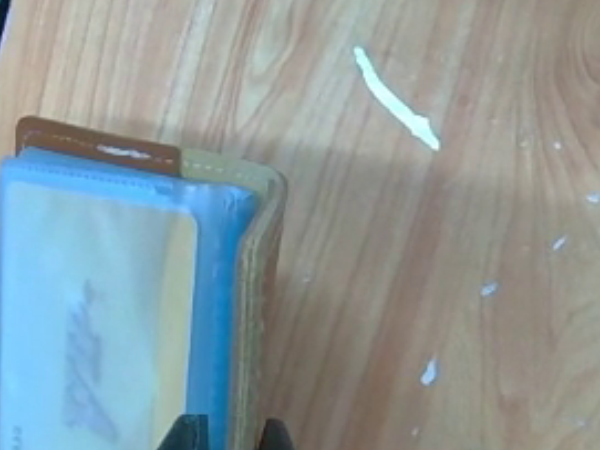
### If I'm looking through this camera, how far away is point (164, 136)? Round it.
Somewhere near 26 cm.

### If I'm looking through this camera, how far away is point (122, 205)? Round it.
Somewhere near 19 cm.

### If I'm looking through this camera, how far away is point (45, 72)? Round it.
Somewhere near 27 cm.

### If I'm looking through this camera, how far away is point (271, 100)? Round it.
Somewhere near 26 cm.

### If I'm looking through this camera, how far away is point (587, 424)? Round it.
Somewhere near 24 cm.

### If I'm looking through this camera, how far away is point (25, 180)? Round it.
Somewhere near 20 cm.

